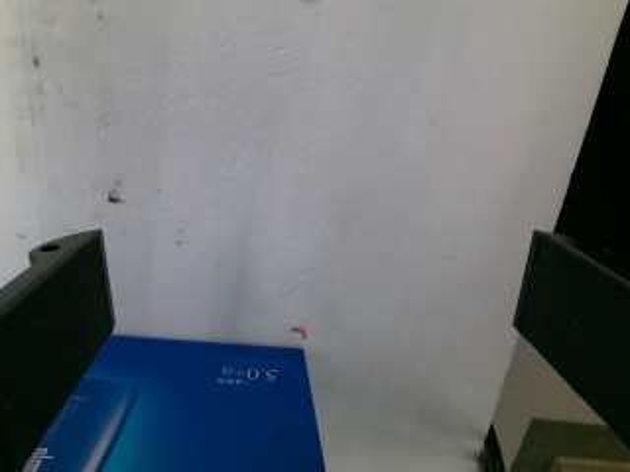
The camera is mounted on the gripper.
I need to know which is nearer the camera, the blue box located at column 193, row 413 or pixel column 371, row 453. The blue box located at column 193, row 413.
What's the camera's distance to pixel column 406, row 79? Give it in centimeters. Approx. 22.8 cm.
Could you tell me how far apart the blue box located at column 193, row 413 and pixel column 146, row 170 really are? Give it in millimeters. Approx. 127 mm.
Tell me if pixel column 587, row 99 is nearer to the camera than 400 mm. Yes.
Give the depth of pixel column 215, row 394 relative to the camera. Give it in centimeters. Approx. 21.7 cm.
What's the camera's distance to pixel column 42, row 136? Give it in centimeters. Approx. 20.7 cm.
